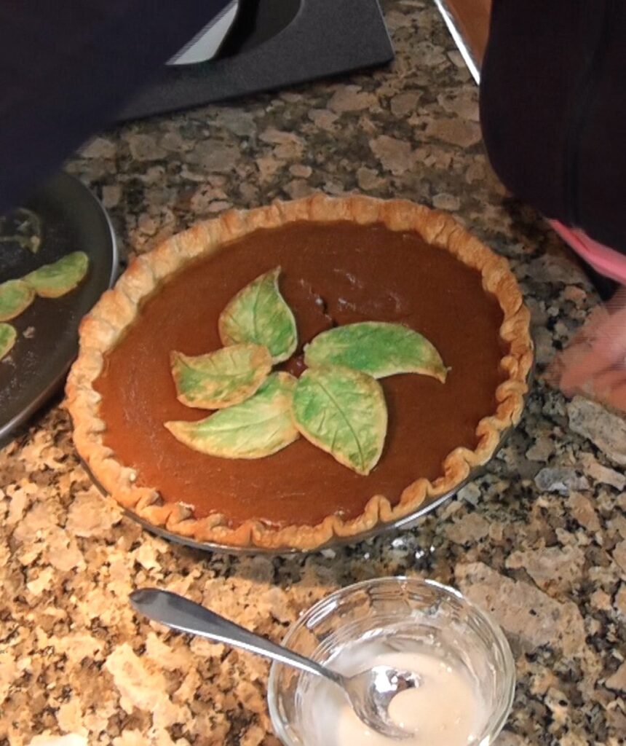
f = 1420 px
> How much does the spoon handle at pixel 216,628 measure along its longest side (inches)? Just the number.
4.3
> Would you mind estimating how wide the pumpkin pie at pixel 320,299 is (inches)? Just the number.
10.1
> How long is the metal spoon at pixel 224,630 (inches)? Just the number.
5.7
